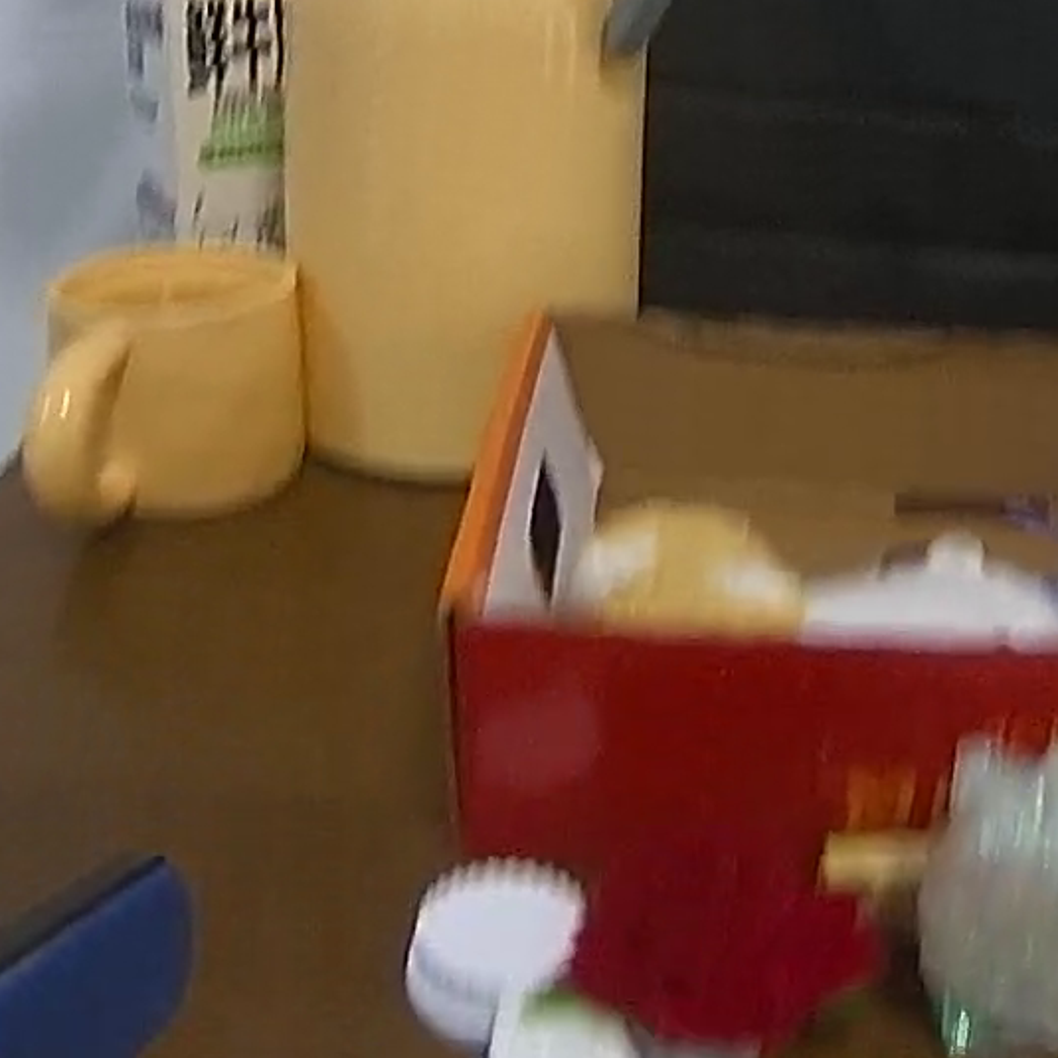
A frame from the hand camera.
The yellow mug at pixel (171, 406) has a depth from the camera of 50 centimetres.
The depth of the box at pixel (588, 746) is 32 centimetres.
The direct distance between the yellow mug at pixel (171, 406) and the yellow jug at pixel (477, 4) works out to 18 centimetres.
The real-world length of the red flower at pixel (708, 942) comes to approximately 6 centimetres.
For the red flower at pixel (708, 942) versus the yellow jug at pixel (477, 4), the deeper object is the yellow jug.
